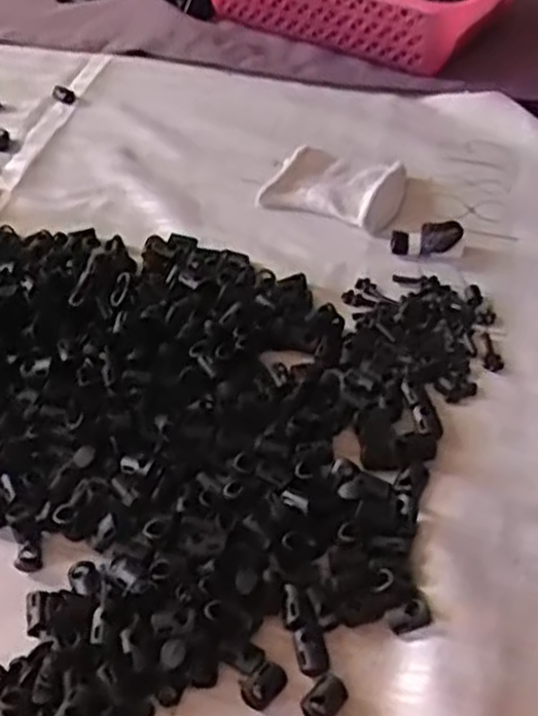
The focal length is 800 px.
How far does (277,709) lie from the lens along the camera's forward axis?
1.137 feet

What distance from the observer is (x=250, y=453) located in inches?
16.71

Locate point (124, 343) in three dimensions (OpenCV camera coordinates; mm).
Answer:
(-83, -8, 457)

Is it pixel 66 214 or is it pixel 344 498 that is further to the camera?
pixel 66 214

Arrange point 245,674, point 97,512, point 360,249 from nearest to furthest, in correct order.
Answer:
point 245,674
point 97,512
point 360,249

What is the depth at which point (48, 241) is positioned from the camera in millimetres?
515

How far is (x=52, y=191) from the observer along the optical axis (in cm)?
59.4

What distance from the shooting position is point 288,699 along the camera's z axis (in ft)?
1.146

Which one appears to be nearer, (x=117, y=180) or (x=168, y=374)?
(x=168, y=374)

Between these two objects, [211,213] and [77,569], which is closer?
[77,569]

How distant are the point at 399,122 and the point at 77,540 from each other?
41.3 centimetres

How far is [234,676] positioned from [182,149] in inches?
16.44

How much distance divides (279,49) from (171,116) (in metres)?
0.122

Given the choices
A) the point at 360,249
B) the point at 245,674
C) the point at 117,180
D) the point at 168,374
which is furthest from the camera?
the point at 117,180

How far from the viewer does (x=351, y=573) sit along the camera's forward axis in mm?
379

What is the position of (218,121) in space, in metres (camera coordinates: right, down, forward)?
(-0.041, -0.192, 0.649)

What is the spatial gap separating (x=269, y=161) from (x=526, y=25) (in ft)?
0.800

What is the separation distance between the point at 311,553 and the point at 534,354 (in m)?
0.182

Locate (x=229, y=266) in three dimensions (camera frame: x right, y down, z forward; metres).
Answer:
(-0.026, -0.060, 0.520)

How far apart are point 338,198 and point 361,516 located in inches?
10.03

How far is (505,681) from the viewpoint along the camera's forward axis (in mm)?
350

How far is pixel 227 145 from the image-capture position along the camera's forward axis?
2.077 ft

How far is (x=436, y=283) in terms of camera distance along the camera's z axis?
0.508 meters
